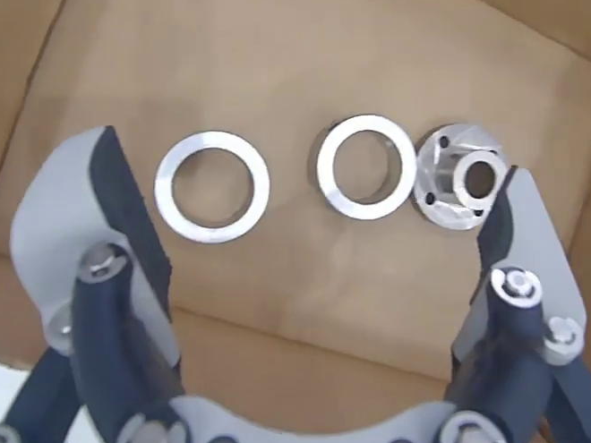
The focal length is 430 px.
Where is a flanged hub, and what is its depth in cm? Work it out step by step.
Pixel: (437, 200)
Endpoints: (432, 222), (479, 128)
Apparent size = √((479 − 432)² + (222 − 128)²) = 105 px
Real size ≈ 5.5 cm
Distance = focal length × real size / apparent size = 430 × 5.5 / 105 = 22.5 cm
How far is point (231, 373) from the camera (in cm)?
16.8
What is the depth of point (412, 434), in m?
0.061
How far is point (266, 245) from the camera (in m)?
0.206
